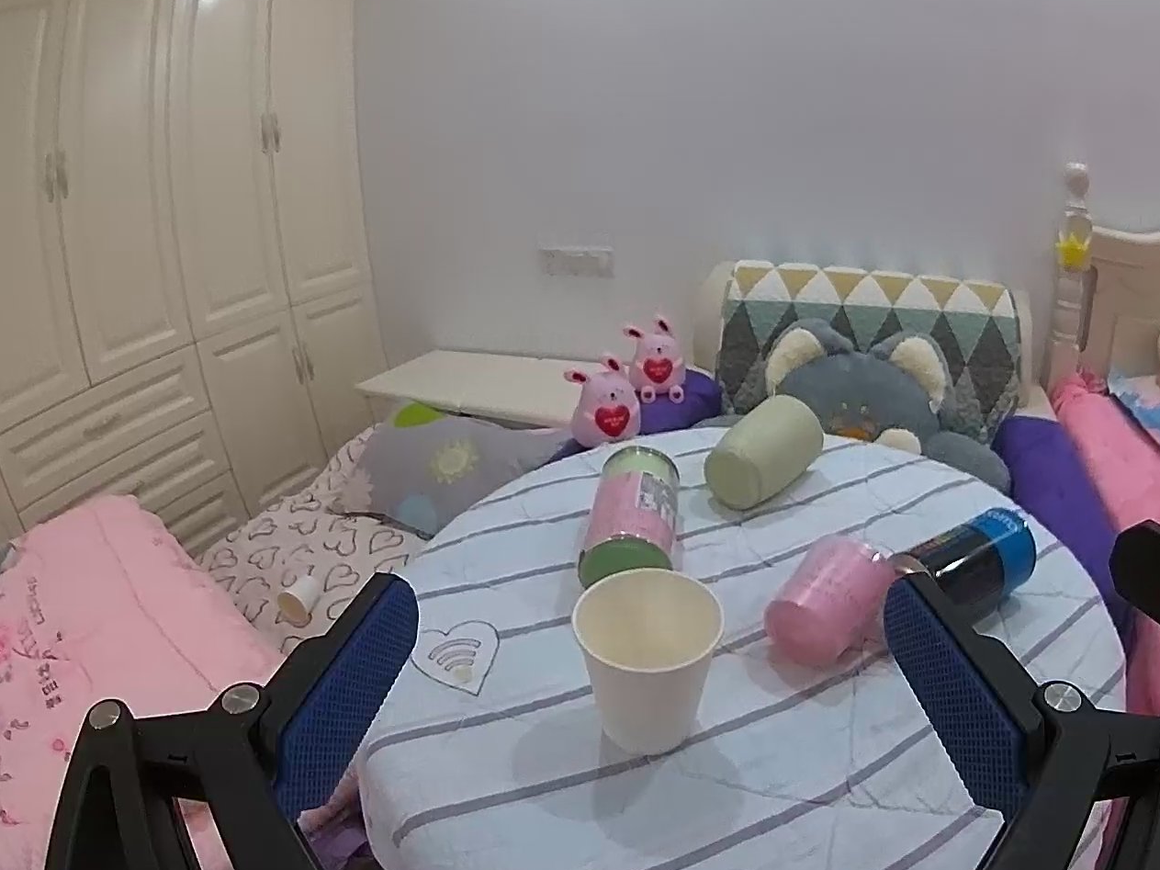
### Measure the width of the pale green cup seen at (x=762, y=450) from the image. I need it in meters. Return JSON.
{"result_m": 0.074}

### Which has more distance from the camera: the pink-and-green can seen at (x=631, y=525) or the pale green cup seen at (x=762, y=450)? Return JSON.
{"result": "pale green cup"}

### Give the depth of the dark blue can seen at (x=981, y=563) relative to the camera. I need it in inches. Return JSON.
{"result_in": 12.4}

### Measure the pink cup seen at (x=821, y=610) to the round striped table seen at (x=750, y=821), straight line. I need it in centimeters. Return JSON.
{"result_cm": 12.9}

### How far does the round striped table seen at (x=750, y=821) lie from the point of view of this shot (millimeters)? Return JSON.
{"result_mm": 223}

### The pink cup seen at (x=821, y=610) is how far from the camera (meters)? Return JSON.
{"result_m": 0.304}

